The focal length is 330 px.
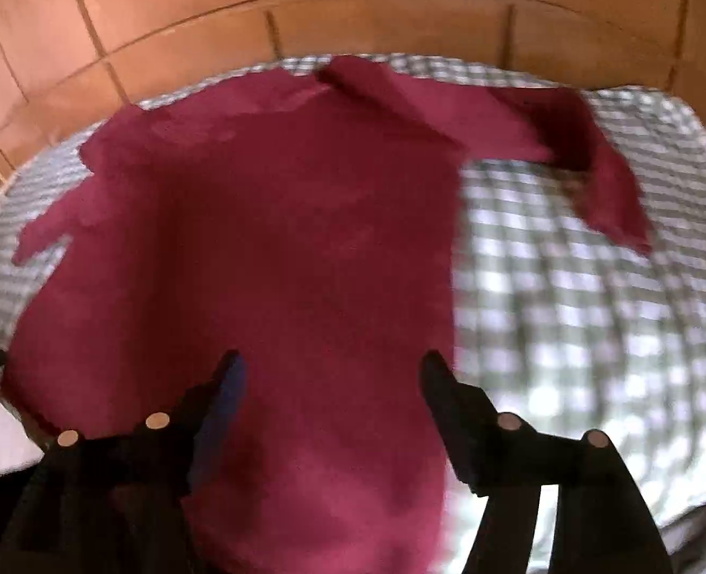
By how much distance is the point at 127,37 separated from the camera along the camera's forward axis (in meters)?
0.389

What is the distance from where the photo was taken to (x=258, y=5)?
0.376m

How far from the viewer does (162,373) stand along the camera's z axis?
200mm

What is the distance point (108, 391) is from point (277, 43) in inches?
22.00

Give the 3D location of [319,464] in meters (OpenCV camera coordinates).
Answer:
(-0.017, 0.100, 0.166)

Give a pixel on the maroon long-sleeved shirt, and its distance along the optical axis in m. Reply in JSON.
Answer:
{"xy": [276, 248], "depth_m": 0.247}

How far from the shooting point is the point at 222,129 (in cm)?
33.4

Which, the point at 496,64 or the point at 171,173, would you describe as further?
the point at 496,64

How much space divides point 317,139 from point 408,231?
138mm

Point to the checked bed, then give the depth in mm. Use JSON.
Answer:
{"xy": [572, 302], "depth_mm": 210}

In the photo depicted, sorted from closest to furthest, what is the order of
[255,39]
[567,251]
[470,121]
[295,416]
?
[295,416] → [567,251] → [470,121] → [255,39]

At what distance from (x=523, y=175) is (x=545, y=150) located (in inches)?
2.19

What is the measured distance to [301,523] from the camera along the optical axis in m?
0.148

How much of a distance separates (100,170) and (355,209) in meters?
0.323

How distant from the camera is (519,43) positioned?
0.386m

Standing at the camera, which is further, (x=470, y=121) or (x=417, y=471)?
(x=470, y=121)

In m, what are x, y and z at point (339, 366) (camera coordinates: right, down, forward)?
(-0.008, 0.048, 0.197)

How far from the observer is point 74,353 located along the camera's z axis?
0.209 meters

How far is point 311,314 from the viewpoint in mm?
216
